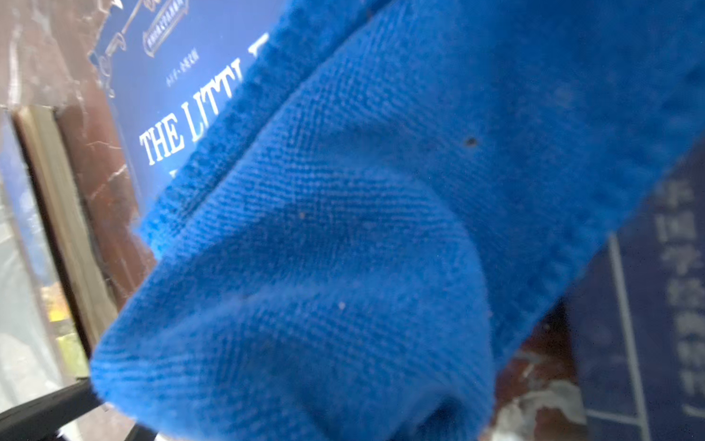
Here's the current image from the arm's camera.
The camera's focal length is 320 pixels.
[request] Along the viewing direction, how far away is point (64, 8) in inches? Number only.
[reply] 7.1
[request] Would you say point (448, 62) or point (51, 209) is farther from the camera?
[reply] point (51, 209)
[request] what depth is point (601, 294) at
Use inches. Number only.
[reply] 2.5
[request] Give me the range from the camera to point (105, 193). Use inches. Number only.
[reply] 8.4
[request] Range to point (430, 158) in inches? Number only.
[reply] 2.6
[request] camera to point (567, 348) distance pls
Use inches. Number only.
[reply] 2.9
